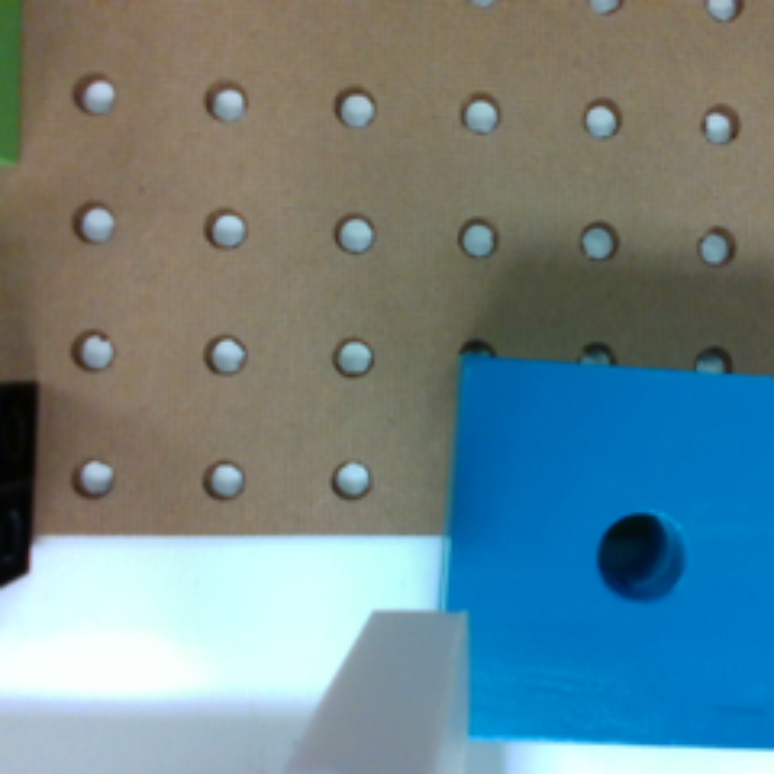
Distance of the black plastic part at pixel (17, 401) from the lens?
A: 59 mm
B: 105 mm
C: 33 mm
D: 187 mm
D
